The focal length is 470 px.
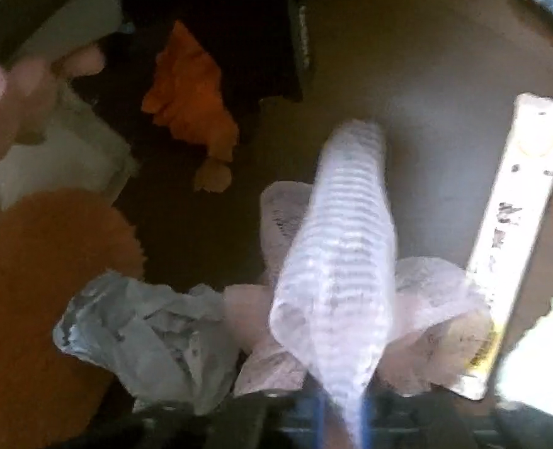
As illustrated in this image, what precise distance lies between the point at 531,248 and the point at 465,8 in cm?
14.9

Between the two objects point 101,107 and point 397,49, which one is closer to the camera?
point 397,49

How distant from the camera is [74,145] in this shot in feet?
1.031

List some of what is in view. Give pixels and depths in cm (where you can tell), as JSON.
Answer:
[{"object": "orange mat", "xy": [20, 326], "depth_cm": 22.0}, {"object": "pink foam net", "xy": [338, 269]}, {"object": "long stick sachet", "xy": [518, 238], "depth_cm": 20.4}, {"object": "crumpled grey paper", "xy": [152, 332]}]

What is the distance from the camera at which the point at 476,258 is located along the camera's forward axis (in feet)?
0.694

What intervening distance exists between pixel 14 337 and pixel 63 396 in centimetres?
4.2

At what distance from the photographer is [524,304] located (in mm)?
203

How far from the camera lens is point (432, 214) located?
22.9 centimetres

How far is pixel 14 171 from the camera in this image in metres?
0.327

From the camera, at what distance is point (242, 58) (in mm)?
189

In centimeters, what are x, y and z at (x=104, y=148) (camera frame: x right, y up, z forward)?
(-12.0, 5.3, 30.7)

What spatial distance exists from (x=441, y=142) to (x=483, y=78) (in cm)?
4.6

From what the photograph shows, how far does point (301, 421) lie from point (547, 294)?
16.8cm

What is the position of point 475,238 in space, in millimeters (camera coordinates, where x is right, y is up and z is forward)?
(99, -6, 218)

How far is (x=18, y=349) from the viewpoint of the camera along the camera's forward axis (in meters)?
0.216

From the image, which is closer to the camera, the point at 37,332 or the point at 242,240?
the point at 37,332

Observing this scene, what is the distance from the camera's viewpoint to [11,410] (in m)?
0.206

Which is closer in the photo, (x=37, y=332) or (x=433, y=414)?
(x=433, y=414)
